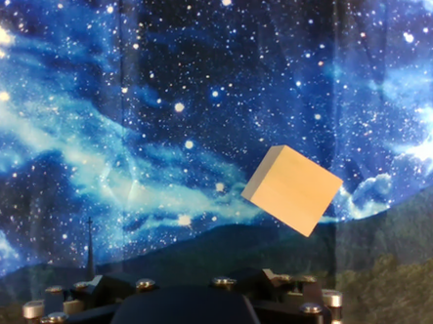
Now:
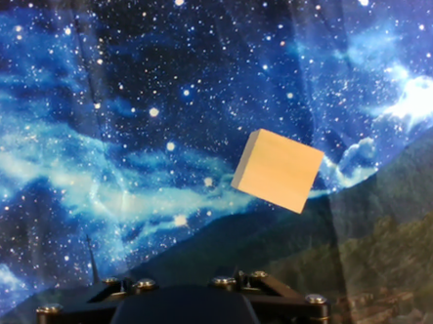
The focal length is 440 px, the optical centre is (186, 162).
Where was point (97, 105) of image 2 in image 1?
[124, 89]
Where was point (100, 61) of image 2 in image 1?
[136, 46]
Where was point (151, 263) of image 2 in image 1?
[148, 258]
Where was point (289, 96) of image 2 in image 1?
[317, 117]
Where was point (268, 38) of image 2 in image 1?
[307, 55]
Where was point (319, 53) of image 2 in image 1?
[354, 80]
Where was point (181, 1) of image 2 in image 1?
[228, 1]
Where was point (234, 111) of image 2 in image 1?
[258, 122]
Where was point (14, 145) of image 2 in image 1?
[34, 113]
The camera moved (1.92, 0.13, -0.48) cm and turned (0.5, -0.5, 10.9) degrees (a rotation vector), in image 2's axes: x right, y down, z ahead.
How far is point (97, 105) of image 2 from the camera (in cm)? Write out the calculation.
In image 1: (124, 89)
Lens distortion: small
Corrected for the turn = (124, 89) rotated by (-0.5, 0.5, -10.9) degrees = (116, 106)
Parallax in x = 116 − 97 = 19 px
Pixels from centre = 116 − 186 = -70 px
Depth = (focal length × move right − pixels from centre × move ahead) ÷ parallax = (440 × 1.92 − (-70) × (-0.48)) ÷ 19 = (844.8 − 33.6) ÷ 19 = 811.2 ÷ 19 = 42.7 cm
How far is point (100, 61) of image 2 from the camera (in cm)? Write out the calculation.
In image 1: (136, 46)
Lens distortion: small
Corrected for the turn = (136, 46) rotated by (-0.5, 0.5, -10.9) degrees = (119, 61)
Parallax in x = 119 − 100 = 19 px
Pixels from centre = 119 − 186 = -67 px
Depth = (focal length × move right − pixels from centre × move ahead) ÷ parallax = (440 × 1.92 − (-67) × (-0.48)) ÷ 19 = (844.8 − 32.16) ÷ 19 = 812.64 ÷ 19 = 42.8 cm
